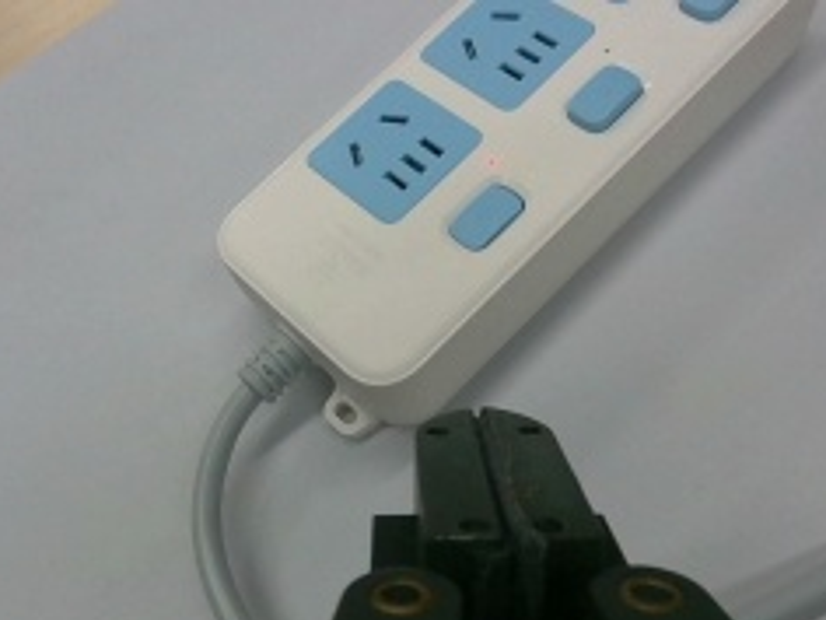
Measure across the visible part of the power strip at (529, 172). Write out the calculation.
True span: about 7.4 cm
Edges: (408, 51), (601, 244)
Apparent span = sqrt((601 - 408)^2 + (244 - 51)^2) = 273 px
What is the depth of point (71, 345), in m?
0.23
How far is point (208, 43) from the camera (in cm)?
26.7
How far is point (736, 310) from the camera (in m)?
0.19
